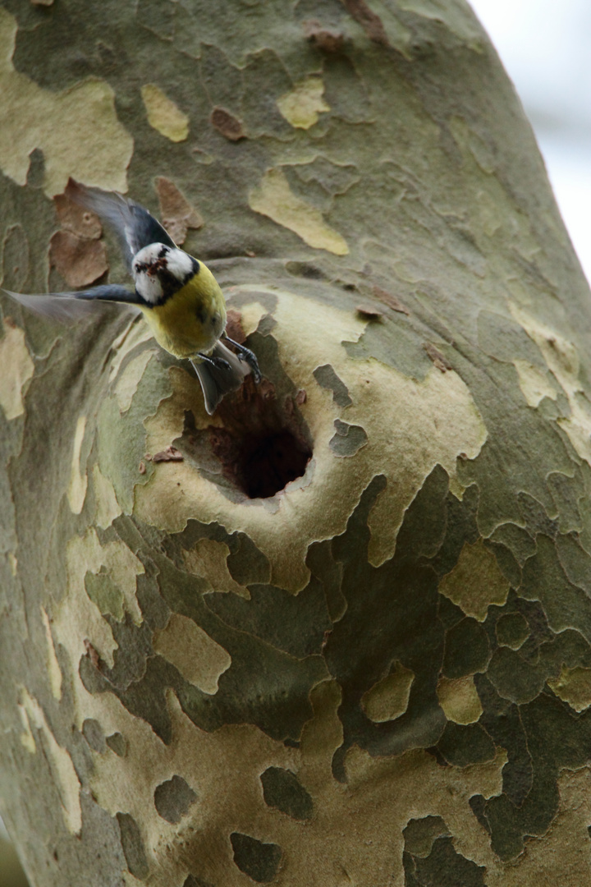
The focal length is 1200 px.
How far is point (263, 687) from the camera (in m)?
0.58
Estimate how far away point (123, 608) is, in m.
0.60
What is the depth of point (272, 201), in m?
0.69
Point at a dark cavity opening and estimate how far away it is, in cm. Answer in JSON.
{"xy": [251, 442], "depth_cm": 63.0}
